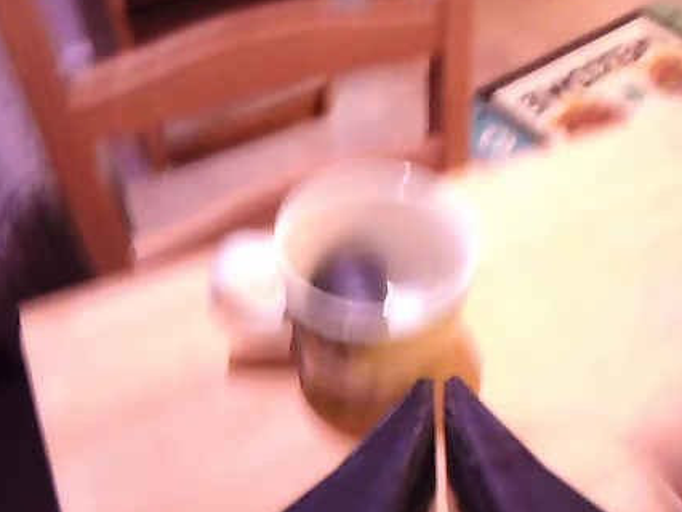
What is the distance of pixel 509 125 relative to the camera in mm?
1542

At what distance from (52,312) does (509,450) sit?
0.308 meters

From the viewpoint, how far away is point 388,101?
160.3cm

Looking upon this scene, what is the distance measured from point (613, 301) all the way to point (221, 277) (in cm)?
20.0

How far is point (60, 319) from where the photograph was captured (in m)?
0.358

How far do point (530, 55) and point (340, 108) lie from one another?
50.2cm

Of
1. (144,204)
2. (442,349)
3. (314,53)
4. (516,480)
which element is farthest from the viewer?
(144,204)

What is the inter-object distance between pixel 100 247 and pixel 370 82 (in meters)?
1.212

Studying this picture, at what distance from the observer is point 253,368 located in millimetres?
337

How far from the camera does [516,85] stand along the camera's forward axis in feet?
5.360

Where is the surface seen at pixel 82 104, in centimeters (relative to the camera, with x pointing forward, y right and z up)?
(46.4, -15.9, 9.4)

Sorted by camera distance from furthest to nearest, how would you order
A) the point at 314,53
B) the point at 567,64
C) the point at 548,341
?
the point at 567,64 → the point at 314,53 → the point at 548,341

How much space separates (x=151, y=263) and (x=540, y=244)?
29.7 centimetres

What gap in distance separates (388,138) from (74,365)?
1.243 meters

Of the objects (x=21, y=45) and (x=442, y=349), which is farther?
(x=21, y=45)

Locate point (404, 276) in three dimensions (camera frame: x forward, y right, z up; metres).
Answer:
(0.329, 0.029, -0.009)

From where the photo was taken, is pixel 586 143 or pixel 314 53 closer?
pixel 586 143

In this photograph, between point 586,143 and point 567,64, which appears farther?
point 567,64

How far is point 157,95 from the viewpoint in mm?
487

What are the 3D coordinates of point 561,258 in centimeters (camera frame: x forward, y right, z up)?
(38.1, 11.9, -0.1)

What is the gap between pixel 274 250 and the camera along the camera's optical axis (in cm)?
27.9

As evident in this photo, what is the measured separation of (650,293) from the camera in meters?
0.365

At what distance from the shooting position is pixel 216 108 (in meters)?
0.514
